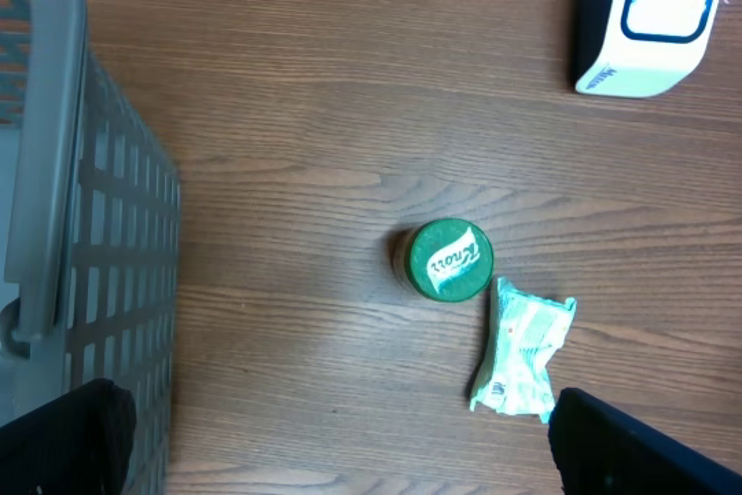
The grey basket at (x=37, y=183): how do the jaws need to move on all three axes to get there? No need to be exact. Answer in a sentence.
Along the gripper's own axes, the grey basket at (x=37, y=183) is offset from the fingertips by 10 cm left, 3 cm up and 7 cm forward.
